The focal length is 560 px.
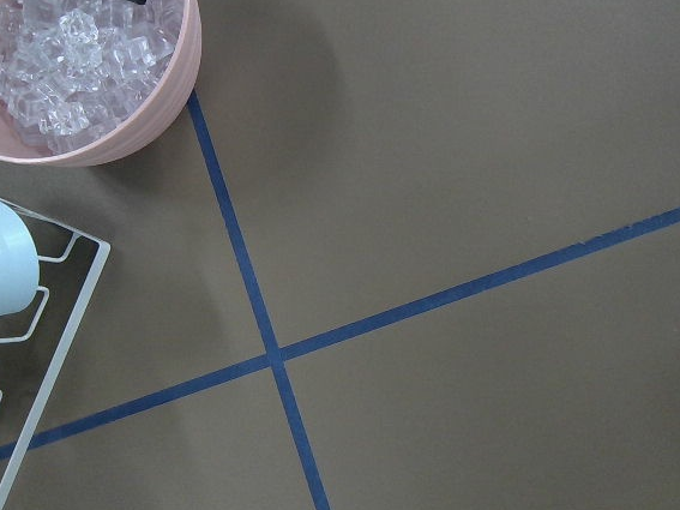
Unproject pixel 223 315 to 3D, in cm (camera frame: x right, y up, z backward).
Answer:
(-8.8, -4.5, -42.0)

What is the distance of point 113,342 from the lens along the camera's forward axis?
1.410 ft

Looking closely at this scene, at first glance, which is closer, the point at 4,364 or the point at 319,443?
the point at 319,443

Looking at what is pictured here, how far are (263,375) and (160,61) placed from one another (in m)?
0.234

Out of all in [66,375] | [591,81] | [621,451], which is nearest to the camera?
[621,451]

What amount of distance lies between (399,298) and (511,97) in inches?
6.60

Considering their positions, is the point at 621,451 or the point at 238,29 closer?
the point at 621,451

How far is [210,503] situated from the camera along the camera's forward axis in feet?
1.333

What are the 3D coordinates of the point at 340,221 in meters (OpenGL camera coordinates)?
(0.000, 0.025, -0.416)

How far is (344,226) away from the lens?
0.415 m

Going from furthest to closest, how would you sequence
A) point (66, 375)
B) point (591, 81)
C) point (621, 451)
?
1. point (66, 375)
2. point (591, 81)
3. point (621, 451)

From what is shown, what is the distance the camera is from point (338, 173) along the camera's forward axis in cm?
42.0

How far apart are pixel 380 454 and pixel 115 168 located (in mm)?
300

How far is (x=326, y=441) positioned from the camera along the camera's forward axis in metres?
0.399

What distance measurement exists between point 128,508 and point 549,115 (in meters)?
0.422

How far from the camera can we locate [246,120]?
435 millimetres

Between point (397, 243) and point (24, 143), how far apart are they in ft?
0.915

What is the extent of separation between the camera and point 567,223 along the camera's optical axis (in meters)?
0.393

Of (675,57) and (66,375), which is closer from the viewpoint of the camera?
(675,57)

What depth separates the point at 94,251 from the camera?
43.6 centimetres

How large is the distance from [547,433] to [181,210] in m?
0.311

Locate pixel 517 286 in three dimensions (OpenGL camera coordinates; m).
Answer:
(0.125, -0.022, -0.393)

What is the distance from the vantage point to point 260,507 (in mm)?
401
